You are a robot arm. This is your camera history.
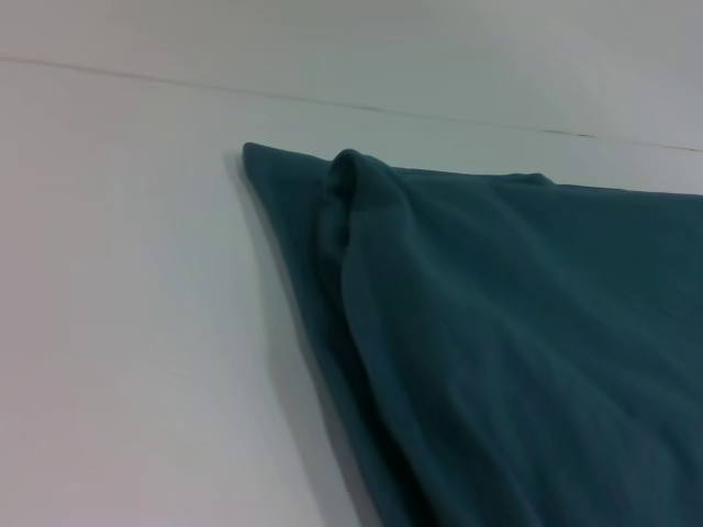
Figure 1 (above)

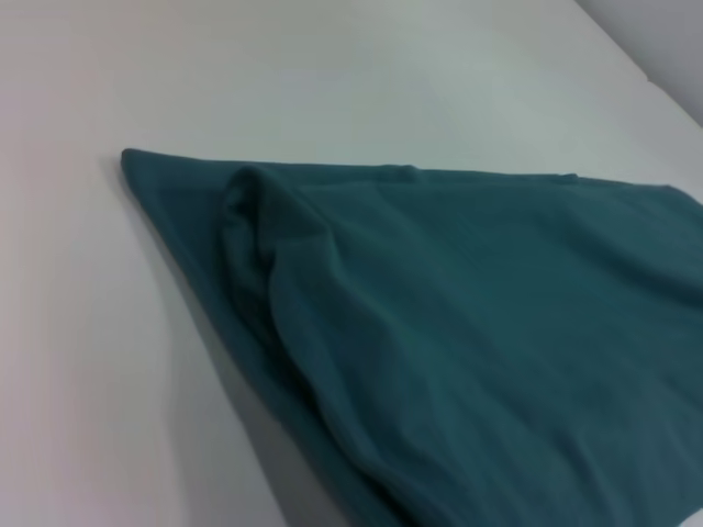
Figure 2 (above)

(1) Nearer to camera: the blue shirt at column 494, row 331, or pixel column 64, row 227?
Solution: Pixel column 64, row 227.
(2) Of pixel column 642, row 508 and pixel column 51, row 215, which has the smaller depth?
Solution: Pixel column 51, row 215.
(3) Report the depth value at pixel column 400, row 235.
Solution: 35.3 centimeters.
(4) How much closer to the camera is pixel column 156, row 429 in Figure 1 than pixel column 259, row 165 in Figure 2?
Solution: 13.0 centimeters.
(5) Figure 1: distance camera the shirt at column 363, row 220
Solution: 28.6 centimeters.
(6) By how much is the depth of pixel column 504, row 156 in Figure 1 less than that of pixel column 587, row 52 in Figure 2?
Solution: 42.5 centimeters.
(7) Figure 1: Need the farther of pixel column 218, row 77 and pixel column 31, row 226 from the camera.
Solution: Pixel column 218, row 77.
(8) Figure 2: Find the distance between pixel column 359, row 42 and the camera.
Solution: 51.9 centimeters.
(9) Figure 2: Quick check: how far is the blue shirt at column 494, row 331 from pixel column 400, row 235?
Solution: 6.9 centimeters.
